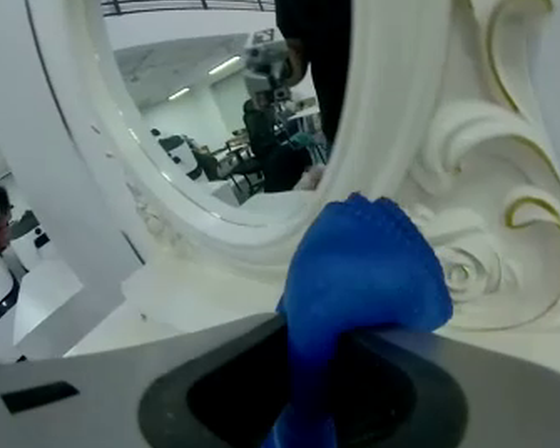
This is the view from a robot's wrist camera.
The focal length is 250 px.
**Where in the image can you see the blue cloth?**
(341,308)

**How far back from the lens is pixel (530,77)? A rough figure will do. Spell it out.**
Seventy-seven millimetres.

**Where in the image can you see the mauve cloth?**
Mauve cloth not visible.

